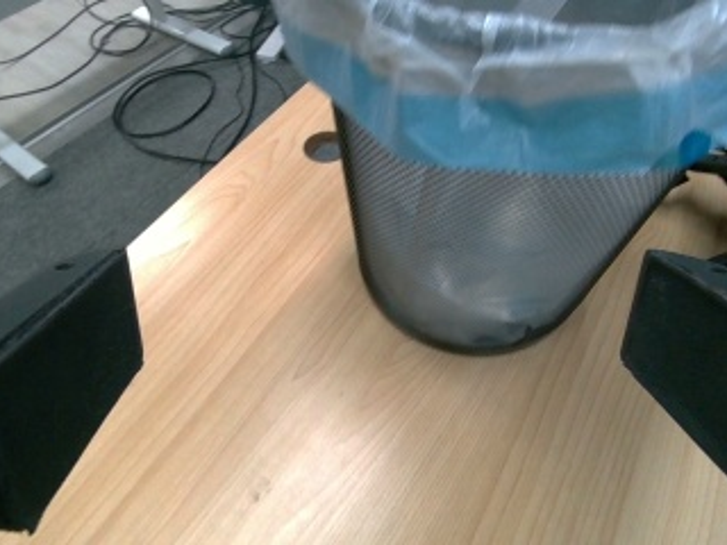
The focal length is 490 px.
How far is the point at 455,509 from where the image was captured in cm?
32.4

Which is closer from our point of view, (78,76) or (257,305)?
(257,305)

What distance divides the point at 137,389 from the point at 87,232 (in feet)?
3.576

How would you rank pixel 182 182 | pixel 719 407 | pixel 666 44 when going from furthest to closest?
pixel 182 182, pixel 666 44, pixel 719 407

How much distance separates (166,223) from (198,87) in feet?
4.410

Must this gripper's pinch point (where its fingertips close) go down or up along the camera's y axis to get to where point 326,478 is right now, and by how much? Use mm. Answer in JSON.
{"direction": "down", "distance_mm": 139}

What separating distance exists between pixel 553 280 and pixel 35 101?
74.82 inches

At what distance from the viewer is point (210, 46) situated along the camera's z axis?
1.737 m

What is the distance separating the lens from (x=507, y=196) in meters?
0.234

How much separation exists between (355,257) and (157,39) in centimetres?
178.5

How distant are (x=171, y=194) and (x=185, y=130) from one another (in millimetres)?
271

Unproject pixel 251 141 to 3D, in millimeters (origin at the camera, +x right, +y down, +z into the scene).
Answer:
(-123, -142, 533)

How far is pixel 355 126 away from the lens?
0.819 ft

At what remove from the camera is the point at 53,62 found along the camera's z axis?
175.4 centimetres

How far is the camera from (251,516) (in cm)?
32.4

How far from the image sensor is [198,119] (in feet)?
5.055

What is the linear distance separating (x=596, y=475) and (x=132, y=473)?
319 mm

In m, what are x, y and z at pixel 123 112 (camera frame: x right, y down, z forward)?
(-0.781, -0.522, 1.577)

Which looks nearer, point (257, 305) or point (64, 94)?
point (257, 305)

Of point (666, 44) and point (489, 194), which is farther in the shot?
point (489, 194)

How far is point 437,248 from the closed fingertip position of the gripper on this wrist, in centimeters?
17.7

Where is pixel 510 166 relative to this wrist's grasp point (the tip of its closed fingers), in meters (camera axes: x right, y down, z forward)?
(0.044, -0.039, 0.061)

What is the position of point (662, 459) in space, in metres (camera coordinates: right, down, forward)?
(0.203, 0.127, 0.338)

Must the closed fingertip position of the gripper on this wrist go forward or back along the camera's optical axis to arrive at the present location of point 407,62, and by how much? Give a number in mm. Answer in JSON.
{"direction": "forward", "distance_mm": 49}

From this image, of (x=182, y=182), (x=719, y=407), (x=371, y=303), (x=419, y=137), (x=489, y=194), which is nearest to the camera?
(x=719, y=407)

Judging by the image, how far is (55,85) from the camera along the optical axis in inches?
65.97

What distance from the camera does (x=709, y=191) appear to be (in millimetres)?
471
